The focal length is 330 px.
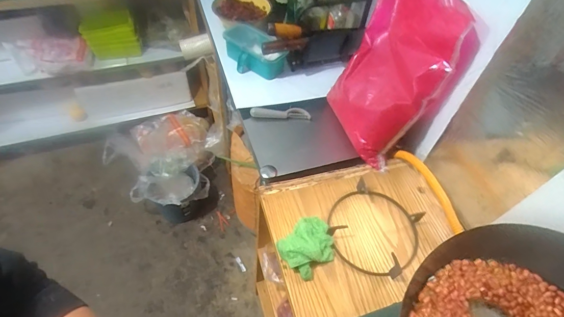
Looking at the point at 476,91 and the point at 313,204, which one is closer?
the point at 476,91

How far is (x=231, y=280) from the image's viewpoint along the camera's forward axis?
4.592ft

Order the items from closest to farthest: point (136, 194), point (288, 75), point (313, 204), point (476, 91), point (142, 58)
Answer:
1. point (476, 91)
2. point (313, 204)
3. point (288, 75)
4. point (136, 194)
5. point (142, 58)

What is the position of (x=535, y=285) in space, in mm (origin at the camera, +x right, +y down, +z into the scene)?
(336, 168, 437)

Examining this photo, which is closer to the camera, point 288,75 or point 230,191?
point 288,75

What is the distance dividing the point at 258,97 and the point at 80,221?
1.078m

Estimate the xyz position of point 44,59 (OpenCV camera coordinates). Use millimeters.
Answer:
(-932, -387, 1290)

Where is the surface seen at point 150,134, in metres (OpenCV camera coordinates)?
(-0.675, -0.121, 1.685)

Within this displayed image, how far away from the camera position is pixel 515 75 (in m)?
0.539

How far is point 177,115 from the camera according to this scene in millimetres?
1661

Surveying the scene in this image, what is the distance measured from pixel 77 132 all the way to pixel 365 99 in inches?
61.54

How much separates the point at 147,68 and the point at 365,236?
48.39 inches

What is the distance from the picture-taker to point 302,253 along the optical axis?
0.593 m

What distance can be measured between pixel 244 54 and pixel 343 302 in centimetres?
66.0

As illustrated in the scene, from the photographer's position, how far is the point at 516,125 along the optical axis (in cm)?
55.7

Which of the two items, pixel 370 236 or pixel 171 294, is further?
pixel 171 294

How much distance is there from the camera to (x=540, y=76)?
501 millimetres

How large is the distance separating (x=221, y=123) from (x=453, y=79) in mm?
935

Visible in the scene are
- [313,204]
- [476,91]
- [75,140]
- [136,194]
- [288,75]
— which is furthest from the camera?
[75,140]

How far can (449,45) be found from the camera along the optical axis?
1.958ft

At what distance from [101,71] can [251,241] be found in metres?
1.019

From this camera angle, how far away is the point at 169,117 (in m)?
1.663

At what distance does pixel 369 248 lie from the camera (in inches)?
26.14
